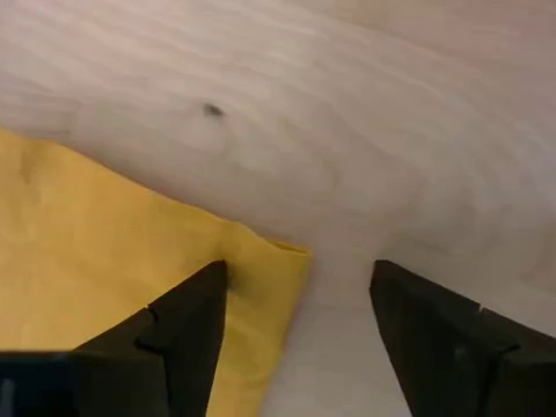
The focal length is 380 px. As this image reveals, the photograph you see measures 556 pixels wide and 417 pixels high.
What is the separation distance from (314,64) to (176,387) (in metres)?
0.076

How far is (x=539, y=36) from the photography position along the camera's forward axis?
0.082 metres

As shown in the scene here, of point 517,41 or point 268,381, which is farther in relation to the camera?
point 268,381

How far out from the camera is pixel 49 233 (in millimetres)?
114

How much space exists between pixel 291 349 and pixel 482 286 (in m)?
0.052

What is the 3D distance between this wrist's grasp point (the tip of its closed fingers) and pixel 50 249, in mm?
78

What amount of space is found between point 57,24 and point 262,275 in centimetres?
8.9

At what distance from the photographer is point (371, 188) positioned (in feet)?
0.307

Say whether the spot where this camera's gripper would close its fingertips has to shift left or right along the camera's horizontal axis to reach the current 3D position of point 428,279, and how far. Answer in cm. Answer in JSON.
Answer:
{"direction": "right", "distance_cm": 3.2}

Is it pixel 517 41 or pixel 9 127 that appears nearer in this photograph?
pixel 517 41

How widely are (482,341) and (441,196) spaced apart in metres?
0.038

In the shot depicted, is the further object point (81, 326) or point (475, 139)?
point (81, 326)

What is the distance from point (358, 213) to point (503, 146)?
0.036 m

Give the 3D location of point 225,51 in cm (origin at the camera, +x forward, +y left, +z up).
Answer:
(9.4, 1.3, 3.9)

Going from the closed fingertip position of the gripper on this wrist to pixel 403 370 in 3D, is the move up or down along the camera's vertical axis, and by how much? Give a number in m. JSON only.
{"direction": "down", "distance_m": 0.018}

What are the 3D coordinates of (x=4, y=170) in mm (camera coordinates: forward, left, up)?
(111, 85, 12)

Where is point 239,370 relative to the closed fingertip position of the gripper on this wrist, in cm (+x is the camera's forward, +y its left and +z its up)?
(0.1, 1.7, -2.9)

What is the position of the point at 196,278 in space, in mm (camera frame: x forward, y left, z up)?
(90, 20, -17)

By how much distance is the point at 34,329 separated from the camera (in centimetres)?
12.2

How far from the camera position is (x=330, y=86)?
0.298 feet

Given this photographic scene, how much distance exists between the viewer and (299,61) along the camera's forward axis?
91mm

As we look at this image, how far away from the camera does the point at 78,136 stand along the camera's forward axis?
0.345 ft

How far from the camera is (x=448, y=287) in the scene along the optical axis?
0.310ft

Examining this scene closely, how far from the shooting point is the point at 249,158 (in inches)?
3.84

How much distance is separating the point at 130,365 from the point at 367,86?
76 millimetres
